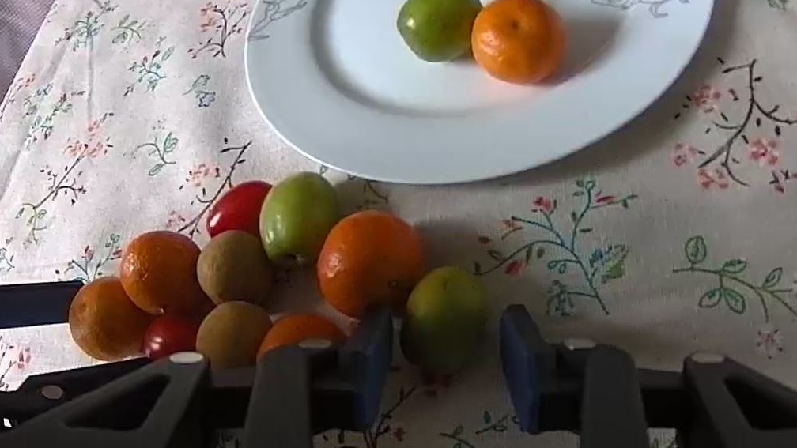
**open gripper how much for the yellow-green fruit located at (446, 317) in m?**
0.023

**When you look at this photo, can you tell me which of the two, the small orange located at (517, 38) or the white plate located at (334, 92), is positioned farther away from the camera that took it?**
white plate

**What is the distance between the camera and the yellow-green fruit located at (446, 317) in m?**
0.157

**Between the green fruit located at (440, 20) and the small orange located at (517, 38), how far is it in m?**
0.032

